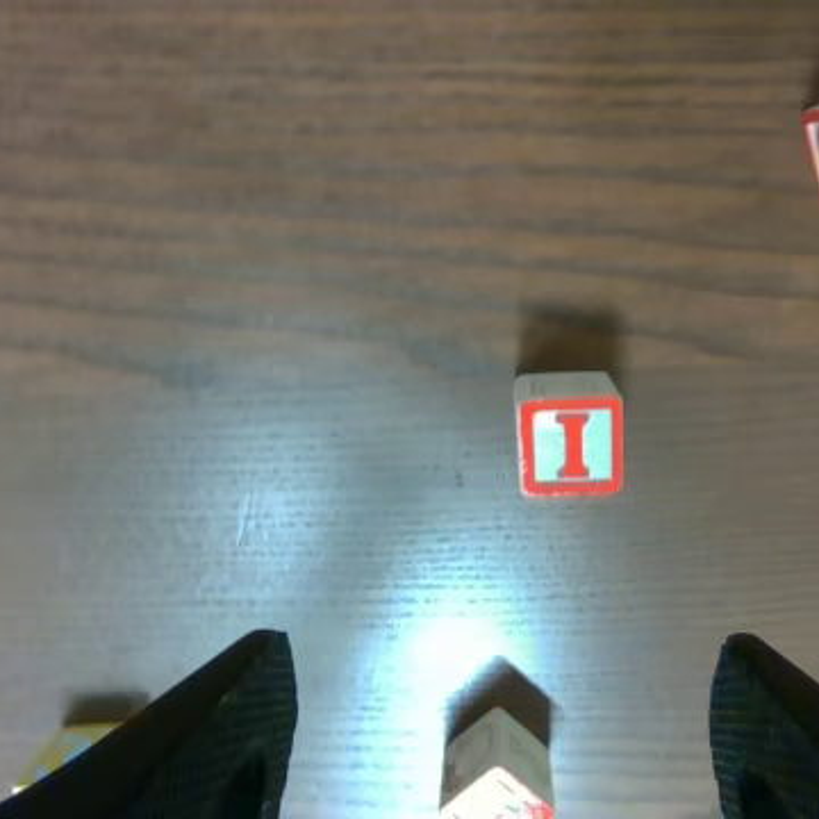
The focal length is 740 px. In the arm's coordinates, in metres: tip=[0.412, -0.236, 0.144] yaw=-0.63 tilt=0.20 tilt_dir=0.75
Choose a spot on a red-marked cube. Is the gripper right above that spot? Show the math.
Red-marked cube: pixel (569, 401)
Where the gripper would land: (475, 395)
Offset right in the image ~ 0.027 m
Offset up in the image ~ 0.006 m
Image right, in the arm's axes = (cos(yaw), sin(yaw)) = (cos(-0.63), sin(-0.63)) = (0.808, -0.589)
Image up, in the arm's axes = (-sin(yaw), cos(yaw)) = (0.589, 0.808)
Move = offset right * image right + offset up * image up = 0.027 * (0.808, -0.589) + 0.006 * (0.589, 0.808) = (0.025, -0.011) m
Goal = tip + move = (0.412, -0.236) + (0.025, -0.011) = (0.437, -0.247) m
Length of the move = sqrt(0.025**2 + (-0.011)**2) = 0.027 m
Lined up (within 0.02 m)? 0.027 >= 0.02, so no
